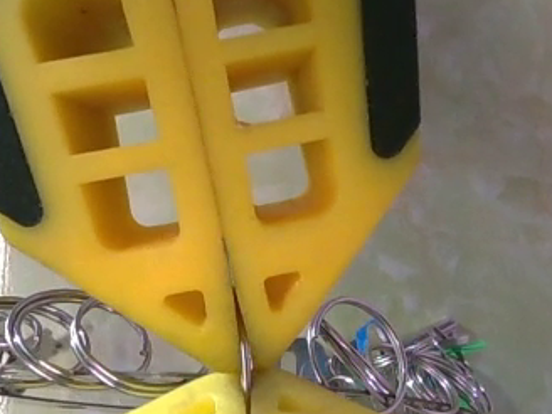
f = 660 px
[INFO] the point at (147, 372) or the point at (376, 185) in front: the point at (376, 185)
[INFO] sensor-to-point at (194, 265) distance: 8.0 cm
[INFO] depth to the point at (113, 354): 25.0 cm
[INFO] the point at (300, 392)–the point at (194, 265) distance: 2.1 cm
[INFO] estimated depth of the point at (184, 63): 6.9 cm
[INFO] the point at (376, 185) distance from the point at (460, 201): 20.9 cm
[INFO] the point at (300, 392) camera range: 8.5 cm
